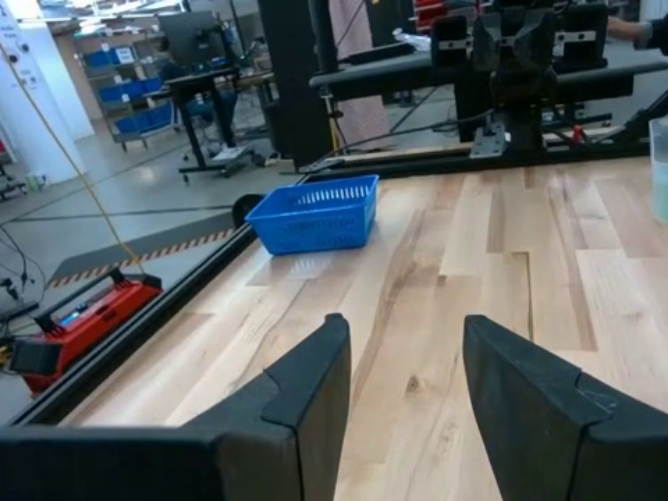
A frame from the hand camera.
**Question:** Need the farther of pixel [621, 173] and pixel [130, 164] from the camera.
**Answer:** Pixel [130, 164]

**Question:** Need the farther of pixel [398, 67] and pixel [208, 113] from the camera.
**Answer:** Pixel [208, 113]

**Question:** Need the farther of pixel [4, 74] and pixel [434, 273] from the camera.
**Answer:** Pixel [4, 74]

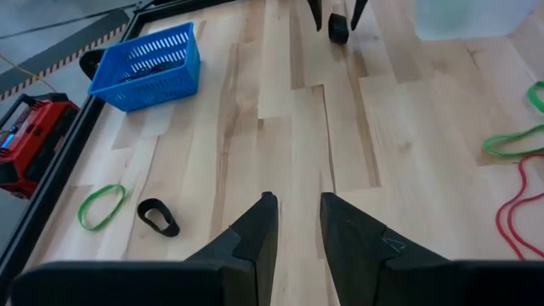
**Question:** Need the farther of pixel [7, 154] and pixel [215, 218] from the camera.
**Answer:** Pixel [7, 154]

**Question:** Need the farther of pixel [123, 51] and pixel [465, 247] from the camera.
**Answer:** Pixel [123, 51]

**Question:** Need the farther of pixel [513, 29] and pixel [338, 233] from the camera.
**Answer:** Pixel [513, 29]

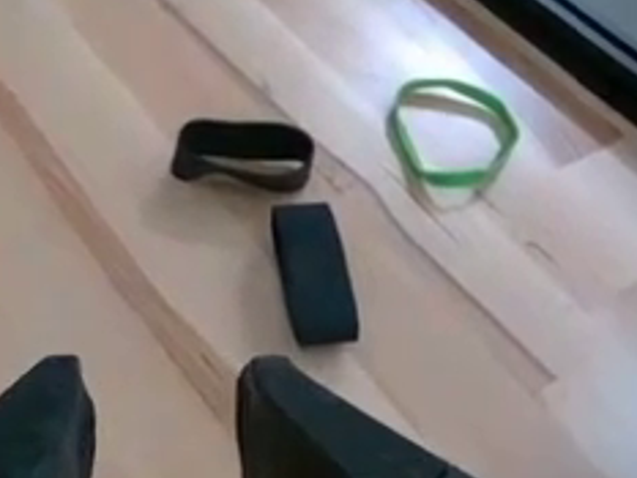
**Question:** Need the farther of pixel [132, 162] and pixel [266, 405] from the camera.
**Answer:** Pixel [132, 162]

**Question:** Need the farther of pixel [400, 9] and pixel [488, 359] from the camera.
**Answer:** Pixel [400, 9]

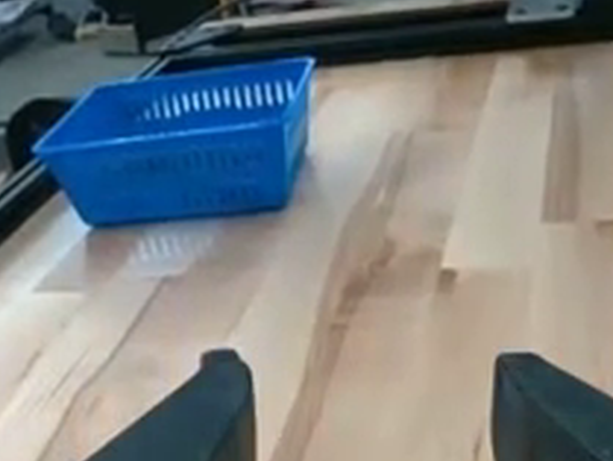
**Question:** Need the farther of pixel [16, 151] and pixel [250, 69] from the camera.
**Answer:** Pixel [16, 151]

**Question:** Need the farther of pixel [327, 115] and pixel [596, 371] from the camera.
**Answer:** Pixel [327, 115]

